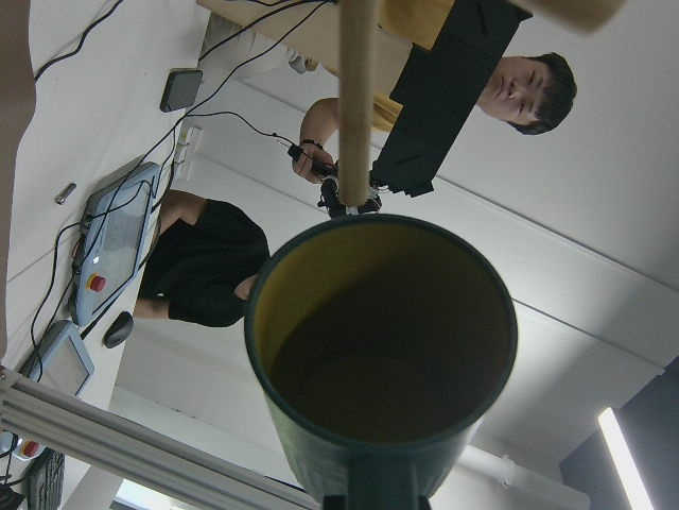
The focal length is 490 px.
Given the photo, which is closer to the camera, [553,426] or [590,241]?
[590,241]

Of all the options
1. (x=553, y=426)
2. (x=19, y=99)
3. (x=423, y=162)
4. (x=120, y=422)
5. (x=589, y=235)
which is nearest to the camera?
(x=19, y=99)

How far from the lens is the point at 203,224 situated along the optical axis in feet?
5.251

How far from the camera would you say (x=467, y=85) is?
91.7 cm

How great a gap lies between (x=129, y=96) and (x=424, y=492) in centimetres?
83.2

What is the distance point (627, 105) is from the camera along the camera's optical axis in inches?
84.36

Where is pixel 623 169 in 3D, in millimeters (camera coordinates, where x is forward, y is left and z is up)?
(2273, -1307, 408)

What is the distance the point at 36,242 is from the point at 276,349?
0.693 meters

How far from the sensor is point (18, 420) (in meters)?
0.539

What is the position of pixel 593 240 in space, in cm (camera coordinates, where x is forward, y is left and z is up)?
(244.0, -125.4, 8.5)

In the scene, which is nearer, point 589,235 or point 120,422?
point 120,422

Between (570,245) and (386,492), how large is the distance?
261.9 cm

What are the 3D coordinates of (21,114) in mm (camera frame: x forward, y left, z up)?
(390, 253, 114)

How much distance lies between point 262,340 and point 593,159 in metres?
2.466

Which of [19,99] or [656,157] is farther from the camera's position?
[656,157]

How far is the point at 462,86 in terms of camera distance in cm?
91.9

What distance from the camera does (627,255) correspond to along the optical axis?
245.7 cm

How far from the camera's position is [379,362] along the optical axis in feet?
0.691

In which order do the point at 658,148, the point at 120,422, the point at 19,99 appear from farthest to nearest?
the point at 658,148 → the point at 120,422 → the point at 19,99

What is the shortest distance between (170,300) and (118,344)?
19.66 inches

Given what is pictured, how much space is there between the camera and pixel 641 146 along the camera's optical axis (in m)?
2.215

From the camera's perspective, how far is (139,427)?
0.559 metres

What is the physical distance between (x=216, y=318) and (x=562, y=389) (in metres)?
2.122
